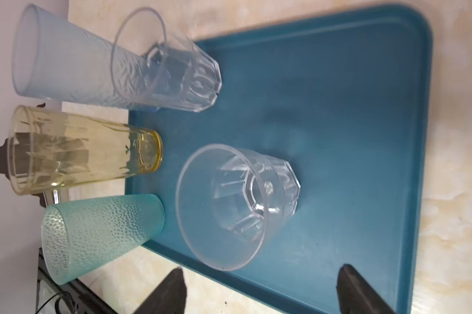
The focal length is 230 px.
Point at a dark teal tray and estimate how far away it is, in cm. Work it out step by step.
Location: (322, 102)
Edges: (265, 303), (284, 24)
Span in pixels = sqrt((284 - 265)^2 + (303 - 24)^2) = 280 px
Physical span ≈ 27.3 cm
Depth = focal length * physical span / span in pixels = 230 * 27.3 / 280 = 22.4 cm
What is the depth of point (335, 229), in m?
0.21
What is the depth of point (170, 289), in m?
0.08
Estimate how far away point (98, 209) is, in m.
0.26
